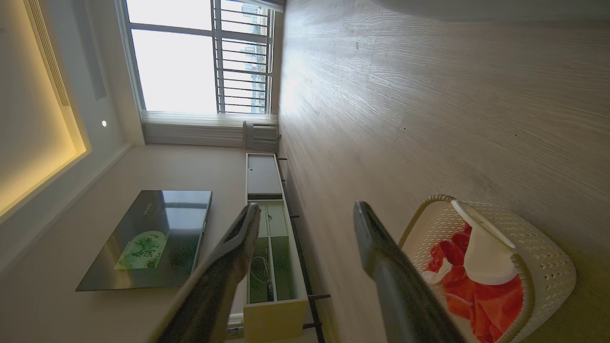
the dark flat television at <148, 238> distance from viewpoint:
78 in
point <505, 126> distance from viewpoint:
17 in
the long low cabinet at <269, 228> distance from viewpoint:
70 in
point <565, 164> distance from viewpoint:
13 in
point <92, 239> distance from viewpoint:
80 in
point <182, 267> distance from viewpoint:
69 in
